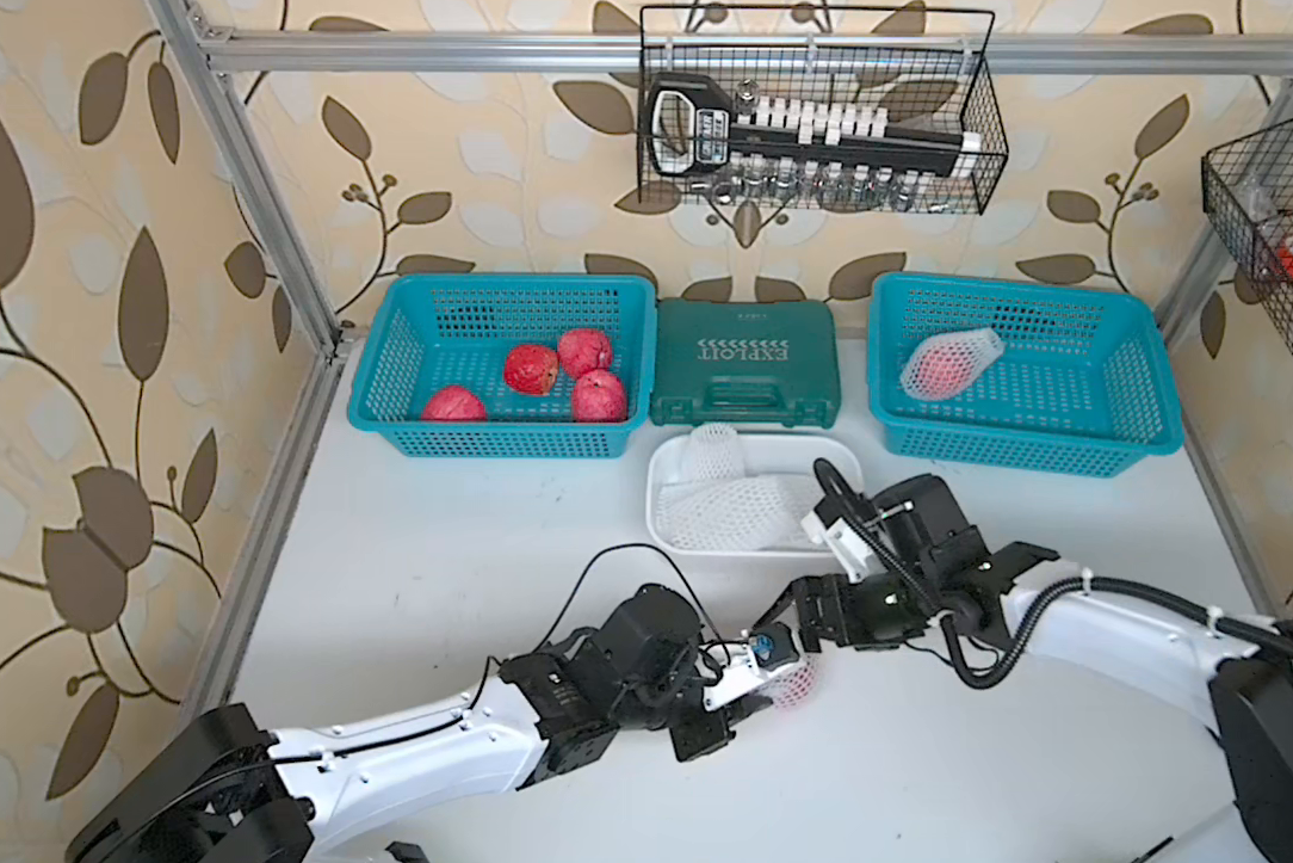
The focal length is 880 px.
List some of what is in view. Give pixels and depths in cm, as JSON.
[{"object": "green plastic tool case", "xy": [716, 362], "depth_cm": 114.0}, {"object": "black white tool in basket", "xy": [763, 145], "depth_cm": 85.9}]
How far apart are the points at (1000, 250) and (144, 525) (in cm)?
105.4
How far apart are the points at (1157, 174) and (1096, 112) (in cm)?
14.6
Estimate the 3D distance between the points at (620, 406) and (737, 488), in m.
0.223
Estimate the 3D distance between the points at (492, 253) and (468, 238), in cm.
3.7
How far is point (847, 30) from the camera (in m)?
0.932
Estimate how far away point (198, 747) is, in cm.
45.5
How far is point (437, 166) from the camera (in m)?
1.064
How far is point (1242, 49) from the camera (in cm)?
93.4
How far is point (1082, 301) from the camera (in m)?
1.149
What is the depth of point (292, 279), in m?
1.184
